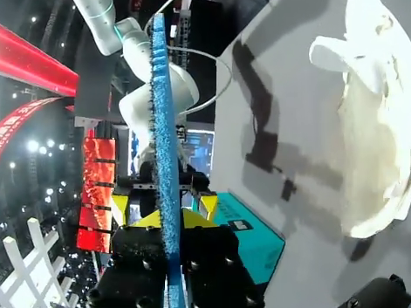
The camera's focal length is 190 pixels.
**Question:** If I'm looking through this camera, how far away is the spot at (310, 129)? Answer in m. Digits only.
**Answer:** 0.317

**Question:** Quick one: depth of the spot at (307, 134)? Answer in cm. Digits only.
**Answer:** 32.5

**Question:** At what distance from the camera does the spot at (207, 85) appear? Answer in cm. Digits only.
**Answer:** 228.5

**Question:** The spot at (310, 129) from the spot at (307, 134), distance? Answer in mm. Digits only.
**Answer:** 12

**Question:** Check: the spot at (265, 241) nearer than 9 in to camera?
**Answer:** No

